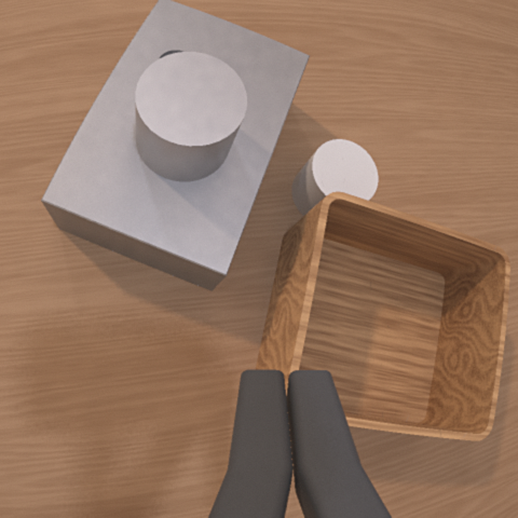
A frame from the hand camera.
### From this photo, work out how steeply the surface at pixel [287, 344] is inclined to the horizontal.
90°

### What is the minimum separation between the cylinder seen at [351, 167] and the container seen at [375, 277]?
5 millimetres

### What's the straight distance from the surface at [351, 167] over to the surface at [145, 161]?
94 millimetres

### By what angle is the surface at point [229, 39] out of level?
0°

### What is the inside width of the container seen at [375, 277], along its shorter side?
82 millimetres

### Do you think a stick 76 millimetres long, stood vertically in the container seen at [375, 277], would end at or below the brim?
no

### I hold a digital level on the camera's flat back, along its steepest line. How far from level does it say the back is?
18°

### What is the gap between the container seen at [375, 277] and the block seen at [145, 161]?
23 millimetres

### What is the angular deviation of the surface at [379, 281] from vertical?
90°

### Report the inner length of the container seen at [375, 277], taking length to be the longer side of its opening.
92 millimetres

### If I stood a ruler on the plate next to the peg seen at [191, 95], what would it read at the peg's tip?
33 millimetres

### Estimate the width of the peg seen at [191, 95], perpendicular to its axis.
39 millimetres

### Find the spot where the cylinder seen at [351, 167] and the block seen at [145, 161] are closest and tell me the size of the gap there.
19 millimetres

